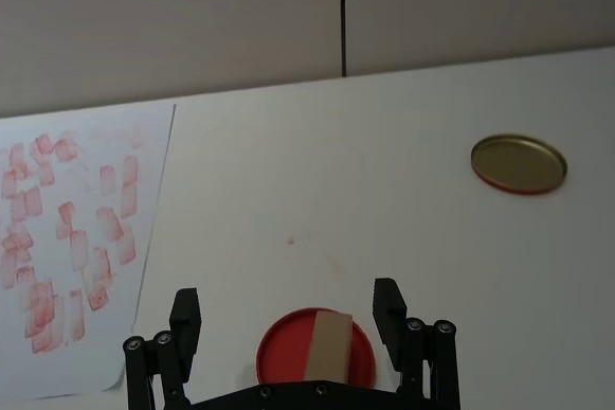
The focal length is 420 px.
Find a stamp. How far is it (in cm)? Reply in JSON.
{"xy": [326, 349], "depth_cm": 21.2}
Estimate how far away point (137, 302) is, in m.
0.28
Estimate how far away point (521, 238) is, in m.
0.28
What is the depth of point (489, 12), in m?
0.41
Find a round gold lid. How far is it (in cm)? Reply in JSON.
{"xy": [519, 163], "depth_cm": 32.1}
